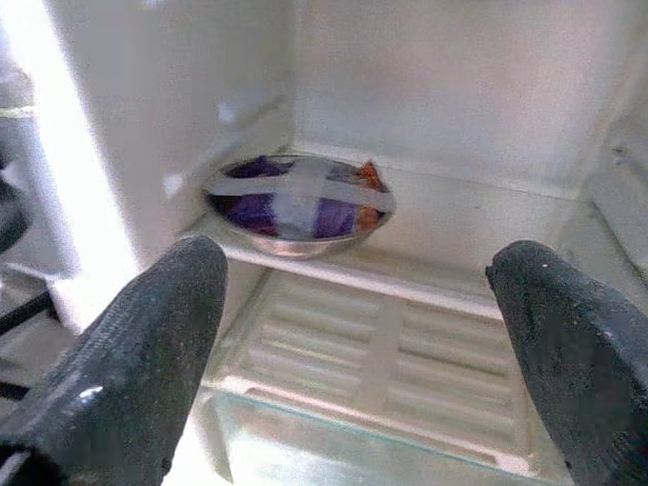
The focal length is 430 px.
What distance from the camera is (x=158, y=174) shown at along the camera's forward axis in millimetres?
288

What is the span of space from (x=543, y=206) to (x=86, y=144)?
1.481 ft

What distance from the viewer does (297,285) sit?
1.725ft

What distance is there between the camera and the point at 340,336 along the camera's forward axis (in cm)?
46.2

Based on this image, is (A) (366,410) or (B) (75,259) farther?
(A) (366,410)

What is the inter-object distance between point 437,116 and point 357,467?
1.242ft

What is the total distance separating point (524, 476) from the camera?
0.349 m

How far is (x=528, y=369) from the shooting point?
8.8 cm

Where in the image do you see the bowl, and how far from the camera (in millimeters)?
(297,202), 320 millimeters

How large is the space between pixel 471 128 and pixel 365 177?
0.177 meters

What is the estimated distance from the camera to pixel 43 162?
0.208m

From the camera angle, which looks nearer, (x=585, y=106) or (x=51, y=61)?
(x=51, y=61)

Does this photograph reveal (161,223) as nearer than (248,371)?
Yes

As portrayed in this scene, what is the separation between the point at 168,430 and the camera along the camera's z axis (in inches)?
2.83

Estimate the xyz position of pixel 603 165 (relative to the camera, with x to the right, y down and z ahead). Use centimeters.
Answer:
(29.1, -8.1, 43.4)

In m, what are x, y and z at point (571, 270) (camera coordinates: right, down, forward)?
(0.048, 0.005, 0.081)

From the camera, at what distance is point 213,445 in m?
0.478

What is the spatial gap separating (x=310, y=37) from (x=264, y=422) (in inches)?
15.90
